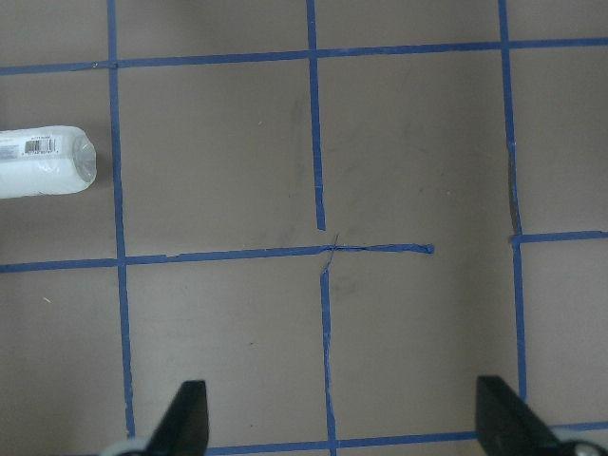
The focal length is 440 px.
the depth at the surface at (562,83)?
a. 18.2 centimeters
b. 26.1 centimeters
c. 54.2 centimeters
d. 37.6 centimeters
c. 54.2 centimeters
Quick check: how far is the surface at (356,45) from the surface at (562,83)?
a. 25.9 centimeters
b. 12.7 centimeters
a. 25.9 centimeters
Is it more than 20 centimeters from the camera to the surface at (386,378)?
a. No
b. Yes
b. Yes
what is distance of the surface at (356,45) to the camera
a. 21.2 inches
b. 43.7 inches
a. 21.2 inches
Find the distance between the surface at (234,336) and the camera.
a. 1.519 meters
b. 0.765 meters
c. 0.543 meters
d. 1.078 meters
c. 0.543 meters
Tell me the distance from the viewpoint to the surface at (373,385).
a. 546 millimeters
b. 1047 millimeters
a. 546 millimeters
